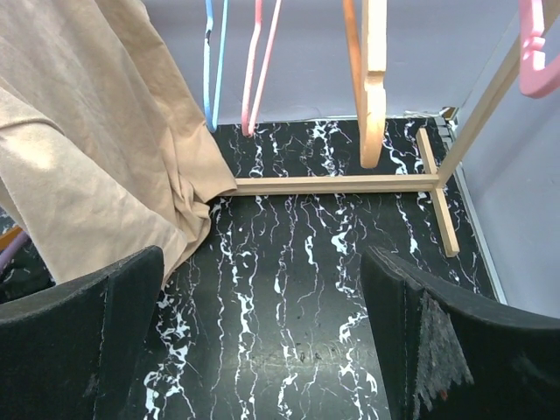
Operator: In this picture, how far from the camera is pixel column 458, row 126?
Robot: approximately 736 mm
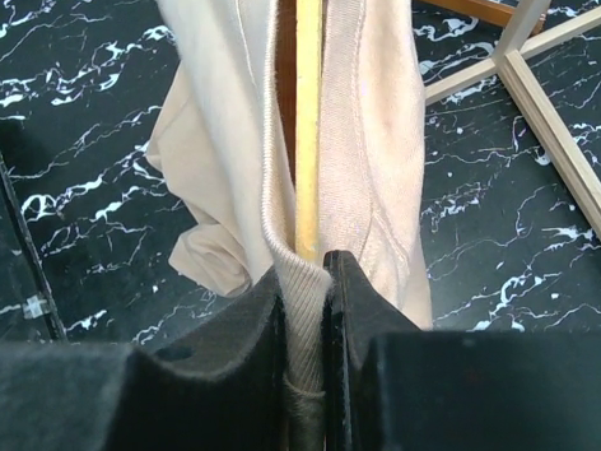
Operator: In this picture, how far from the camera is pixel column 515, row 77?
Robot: approximately 478 mm
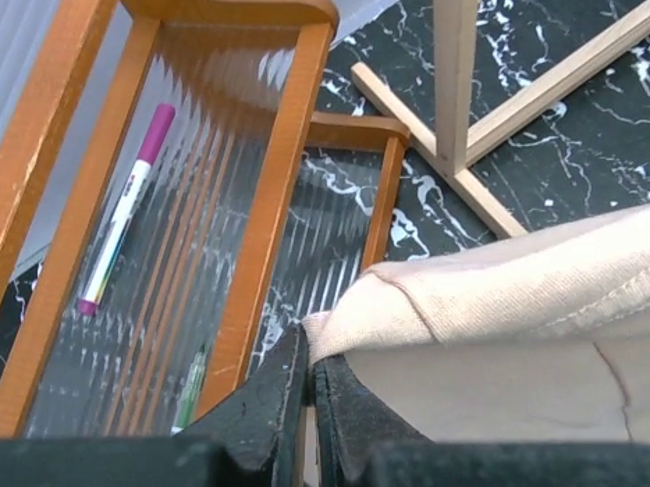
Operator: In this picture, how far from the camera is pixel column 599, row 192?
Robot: approximately 446 mm
